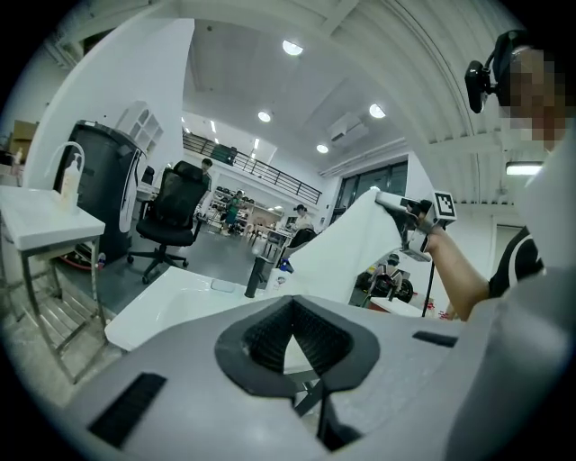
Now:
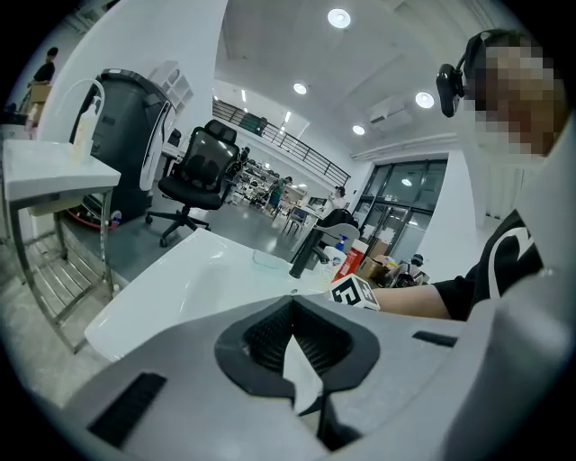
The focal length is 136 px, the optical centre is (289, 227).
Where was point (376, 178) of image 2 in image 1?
[345, 190]
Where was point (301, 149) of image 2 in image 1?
[271, 173]
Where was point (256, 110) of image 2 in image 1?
[226, 140]
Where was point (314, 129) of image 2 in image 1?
[282, 153]
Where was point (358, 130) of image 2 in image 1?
[322, 148]
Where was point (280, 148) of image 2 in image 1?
[252, 174]
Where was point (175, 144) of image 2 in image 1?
[149, 182]
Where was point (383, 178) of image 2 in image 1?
[352, 189]
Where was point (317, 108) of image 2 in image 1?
[282, 133]
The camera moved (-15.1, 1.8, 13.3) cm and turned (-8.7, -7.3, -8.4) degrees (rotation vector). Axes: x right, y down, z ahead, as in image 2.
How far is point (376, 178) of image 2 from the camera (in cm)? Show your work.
Match in image 1: (345, 190)
Lens distortion: too large to triangulate
Depth ~ 536.0 cm
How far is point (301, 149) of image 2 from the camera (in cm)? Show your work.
Match in image 1: (271, 173)
Lens distortion: too large to triangulate
Depth ~ 580.7 cm
